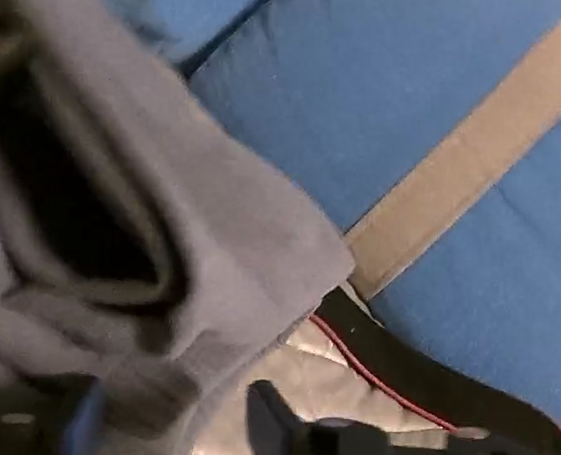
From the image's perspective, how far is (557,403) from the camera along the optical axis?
316 mm

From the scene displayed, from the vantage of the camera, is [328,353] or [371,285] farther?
[371,285]

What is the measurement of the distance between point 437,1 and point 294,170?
0.16 m

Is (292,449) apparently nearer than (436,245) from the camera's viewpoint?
Yes

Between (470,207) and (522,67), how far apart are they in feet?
0.36

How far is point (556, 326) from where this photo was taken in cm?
33.0

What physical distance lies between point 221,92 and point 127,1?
99mm

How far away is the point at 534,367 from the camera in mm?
327

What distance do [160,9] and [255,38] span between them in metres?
0.07

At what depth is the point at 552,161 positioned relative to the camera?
1.199 feet

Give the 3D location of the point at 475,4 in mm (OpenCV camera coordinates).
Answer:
(140, -154, 401)

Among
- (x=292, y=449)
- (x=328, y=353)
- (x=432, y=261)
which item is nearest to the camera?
(x=292, y=449)

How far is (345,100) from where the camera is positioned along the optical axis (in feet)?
1.33

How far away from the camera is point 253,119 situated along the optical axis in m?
0.42

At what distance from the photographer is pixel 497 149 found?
0.38m

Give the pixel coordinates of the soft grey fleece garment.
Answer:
(134, 406)

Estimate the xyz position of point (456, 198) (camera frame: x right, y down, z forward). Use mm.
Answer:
(112, -19, 381)

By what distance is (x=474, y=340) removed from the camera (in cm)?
34.5
